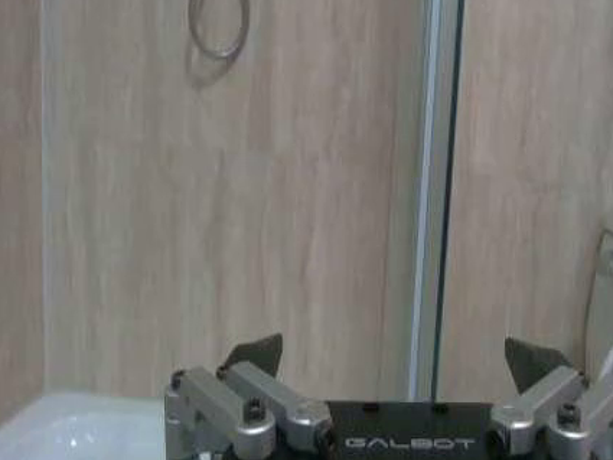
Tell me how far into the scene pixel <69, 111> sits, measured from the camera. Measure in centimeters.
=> I'd estimate 108.6 cm.
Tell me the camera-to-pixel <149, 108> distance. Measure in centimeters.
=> 106.2 cm, roughly.
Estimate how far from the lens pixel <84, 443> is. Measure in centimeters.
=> Close to 108.4 cm.
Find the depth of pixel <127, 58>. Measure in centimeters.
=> The camera is 105.5 cm from pixel <127, 58>.
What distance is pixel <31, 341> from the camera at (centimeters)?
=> It's roughly 112.5 cm from the lens.
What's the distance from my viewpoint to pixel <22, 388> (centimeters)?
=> Pixel <22, 388> sits about 111.4 cm away.
